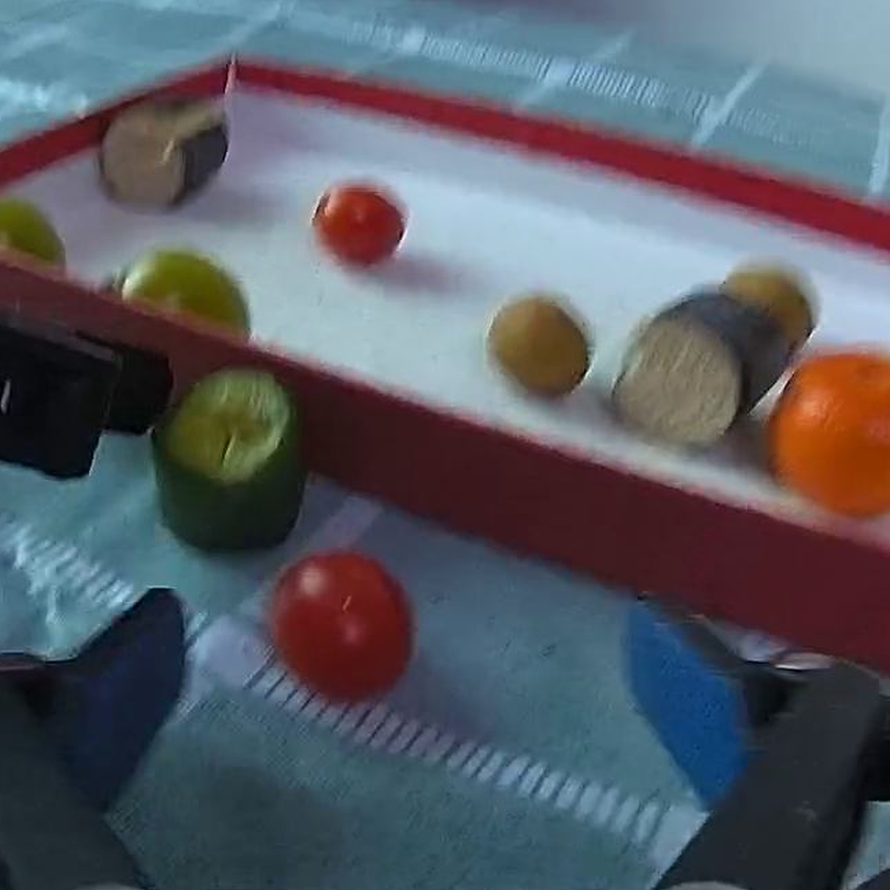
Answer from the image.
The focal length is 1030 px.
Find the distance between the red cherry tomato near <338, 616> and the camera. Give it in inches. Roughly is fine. 7 inches, roughly.
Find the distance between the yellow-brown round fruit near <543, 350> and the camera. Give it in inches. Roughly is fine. 10 inches, roughly.
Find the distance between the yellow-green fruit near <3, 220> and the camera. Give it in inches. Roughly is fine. 10 inches, roughly.
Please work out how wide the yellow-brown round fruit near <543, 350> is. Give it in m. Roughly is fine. It's about 0.03 metres across.
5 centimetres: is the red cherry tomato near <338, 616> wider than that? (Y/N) N
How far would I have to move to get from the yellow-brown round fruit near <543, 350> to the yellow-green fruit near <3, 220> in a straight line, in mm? About 149 millimetres.
